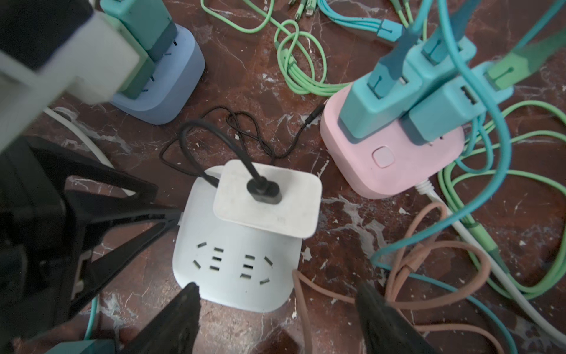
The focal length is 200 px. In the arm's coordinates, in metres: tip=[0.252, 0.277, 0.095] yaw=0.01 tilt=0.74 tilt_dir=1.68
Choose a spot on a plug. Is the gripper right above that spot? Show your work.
Plug: pixel (269, 211)
Spot straight below the gripper: (280, 271)
Error right in the image ≈ -0.002 m
Error up in the image ≈ 0.036 m
Image right, in the arm's axes = (cos(yaw), sin(yaw)) = (cos(0.01), sin(0.01)) = (1.000, 0.010)
Image up, in the arm's axes = (-sin(yaw), cos(yaw)) = (-0.010, 1.000)
Move = error right × image right + error up × image up = -0.002 × (1.000, 0.010) + 0.036 × (-0.010, 1.000) = (-0.002, 0.036) m
Goal = tip + move = (0.252, 0.277) + (-0.002, 0.036) = (0.250, 0.313) m
Length of the move = √((-0.002)² + 0.036²) = 0.036 m
Lined up (within 0.02 m)? 0.036 ≥ 0.02, so no
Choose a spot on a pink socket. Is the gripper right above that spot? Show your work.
Pink socket: pixel (361, 165)
Spot straight below the gripper: (280, 271)
Error right in the image ≈ 0.068 m
Error up in the image ≈ 0.075 m
Image right, in the arm's axes = (cos(yaw), sin(yaw)) = (cos(0.01), sin(0.01)) = (1.000, 0.010)
Image up, in the arm's axes = (-sin(yaw), cos(yaw)) = (-0.010, 1.000)
Move = error right × image right + error up × image up = 0.068 × (1.000, 0.010) + 0.075 × (-0.010, 1.000) = (0.067, 0.076) m
Goal = tip + move = (0.252, 0.277) + (0.067, 0.076) = (0.319, 0.353) m
Length of the move = √(0.067² + 0.076²) = 0.101 m
Lined up (within 0.02 m)? 0.101 ≥ 0.02, so no
